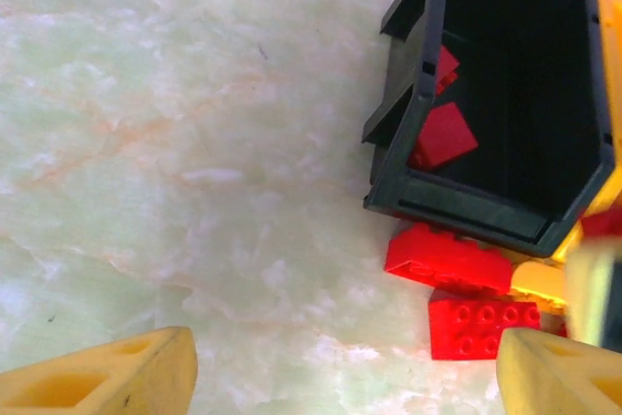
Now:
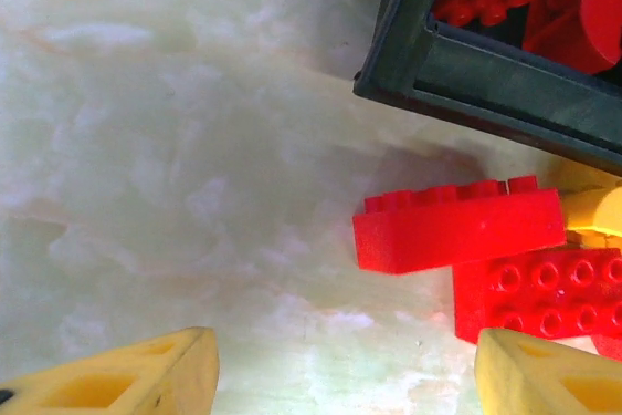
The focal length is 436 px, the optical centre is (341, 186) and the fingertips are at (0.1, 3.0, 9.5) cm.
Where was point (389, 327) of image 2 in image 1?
[389, 358]
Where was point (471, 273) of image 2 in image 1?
[440, 313]
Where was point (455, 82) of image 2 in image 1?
[423, 200]
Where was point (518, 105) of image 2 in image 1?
[461, 213]
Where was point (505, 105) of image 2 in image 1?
[454, 213]
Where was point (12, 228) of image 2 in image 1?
[163, 290]
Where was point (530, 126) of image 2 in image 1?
[470, 225]
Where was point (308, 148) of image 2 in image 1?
[334, 241]
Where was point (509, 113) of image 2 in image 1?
[457, 218]
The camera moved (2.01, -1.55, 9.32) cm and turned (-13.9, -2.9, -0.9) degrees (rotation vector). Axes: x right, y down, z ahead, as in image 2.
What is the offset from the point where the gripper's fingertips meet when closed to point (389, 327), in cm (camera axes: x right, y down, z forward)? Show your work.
In image 1: (389, 358)
Lens distortion: small
Corrected for the turn = (389, 358) rotated by (13.9, 2.9, 0.9) degrees = (406, 246)
Parallax in y = 246 - 327 = -81 px
Pixels from centre = 246 - 186 = 60 px
Depth = (focal length * move down - pixels from centre * move ahead) / parallax = (436 * (-1.55) - 60 * 9.32) / (-81) = (-675.8 - 559.2) / (-81) = -1235 / (-81) = 15.2 cm
Right of the camera = (x - centre x) * depth / focal length = (389 - 341) * 15.2 / 436 = 1.7 cm
Down from the camera = (y - centre y) * depth / focal length = (327 - 186) * 15.2 / 436 = 4.9 cm
Offset = (right, down, depth) - fingertips = (1.7, 4.9, 15.2) - (0.1, 3.0, 9.5) = (1.6, 1.9, 5.7) cm
Between the fingers? no
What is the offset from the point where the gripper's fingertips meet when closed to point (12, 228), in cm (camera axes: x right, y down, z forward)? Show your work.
In image 1: (163, 290)
Lens distortion: small
Corrected for the turn = (163, 290) rotated by (13.9, 2.9, 0.9) degrees = (192, 179)
Parallax in x = 192 - 12 = 180 px
Pixels from centre = 192 - 341 = -149 px
Depth = (focal length * move right - pixels from centre * move ahead) / parallax = (436 * 2.01 - (-149) * 9.32) / 180 = (876.36 - (-1388.68)) / 180 = 2265.04 / 180 = 12.6 cm
Right of the camera = (x - centre x) * depth / focal length = (12 - 341) * 12.6 / 436 = -9.5 cm
Down from the camera = (y - centre y) * depth / focal length = (228 - 186) * 12.6 / 436 = 1.2 cm
Offset = (right, down, depth) - fingertips = (-9.5, 1.2, 12.6) - (0.1, 3.0, 9.5) = (-9.6, -1.8, 3.1) cm
Between the fingers? no
